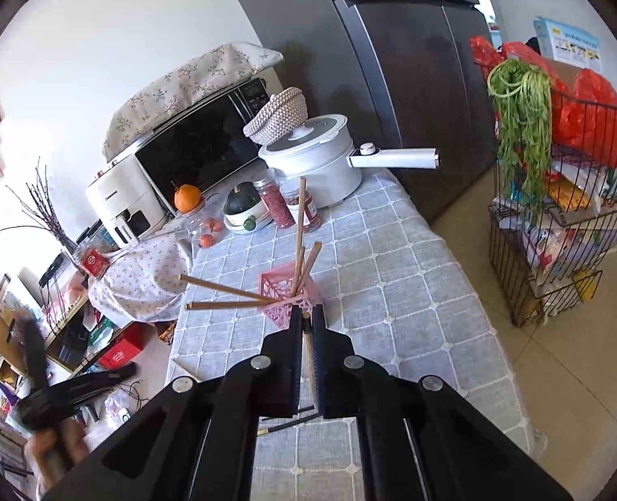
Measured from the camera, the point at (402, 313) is 14.0in away.
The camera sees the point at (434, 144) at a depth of 26.6in.
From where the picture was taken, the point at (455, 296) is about 13.0in away.
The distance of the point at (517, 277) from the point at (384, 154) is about 16.8in.
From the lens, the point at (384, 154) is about 20.0in away.
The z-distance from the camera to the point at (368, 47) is 17.8in.
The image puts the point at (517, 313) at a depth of 18.0in.
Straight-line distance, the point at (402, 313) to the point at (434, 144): 23.5in.
